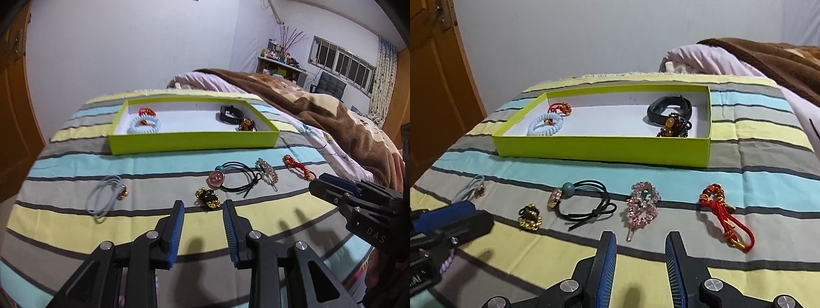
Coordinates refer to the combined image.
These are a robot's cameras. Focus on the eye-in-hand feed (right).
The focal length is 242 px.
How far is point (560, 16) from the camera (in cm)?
104.7
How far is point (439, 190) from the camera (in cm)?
26.3
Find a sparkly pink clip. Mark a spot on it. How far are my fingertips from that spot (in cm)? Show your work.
Where the fingertips would meet: at (641, 245), depth ≈ 12.9 cm
Sparkly pink clip: at (643, 204), depth ≈ 19.9 cm
Ahead = object depth - fingertip depth = 19.9 - 12.9 = 7.0 cm
Right of the fingertips ≈ 0.2 cm
Down from the fingertips ≈ -1.5 cm
Total distance = √(ahead² + right² + down²) = √(7.0² + 0.2² + (-1.5)²) = 7.2 cm
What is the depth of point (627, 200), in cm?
21.4
